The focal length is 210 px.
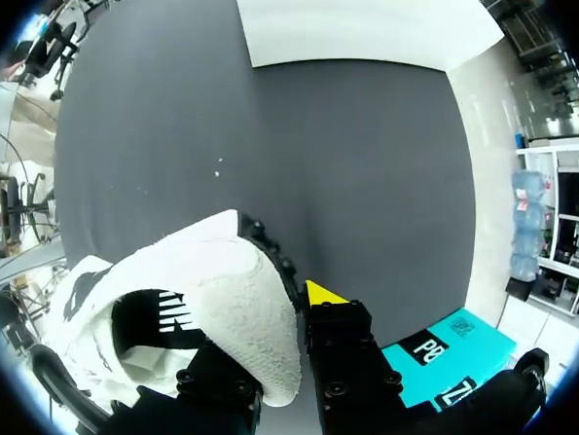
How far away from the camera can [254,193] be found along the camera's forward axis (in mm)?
206

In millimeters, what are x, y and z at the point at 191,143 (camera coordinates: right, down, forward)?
(-106, -79, 194)

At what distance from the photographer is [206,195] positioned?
0.664ft

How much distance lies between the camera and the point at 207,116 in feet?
0.626

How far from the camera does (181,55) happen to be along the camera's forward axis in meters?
0.175

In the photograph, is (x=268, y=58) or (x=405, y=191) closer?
(x=268, y=58)

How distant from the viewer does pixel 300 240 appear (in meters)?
0.215

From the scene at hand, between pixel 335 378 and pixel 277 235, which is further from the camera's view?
pixel 277 235

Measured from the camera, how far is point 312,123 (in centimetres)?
20.0

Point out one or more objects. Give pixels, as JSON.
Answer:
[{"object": "sneaker", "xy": [222, 291]}]

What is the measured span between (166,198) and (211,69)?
158 millimetres

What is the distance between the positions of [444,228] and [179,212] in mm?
336

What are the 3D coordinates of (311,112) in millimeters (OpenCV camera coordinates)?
(24, -111, 198)

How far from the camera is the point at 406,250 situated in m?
0.227

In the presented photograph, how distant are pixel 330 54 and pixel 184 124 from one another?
0.186 meters

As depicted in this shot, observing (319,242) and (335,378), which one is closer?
(335,378)

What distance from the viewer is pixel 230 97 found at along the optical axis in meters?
0.190

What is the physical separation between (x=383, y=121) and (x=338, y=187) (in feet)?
0.328
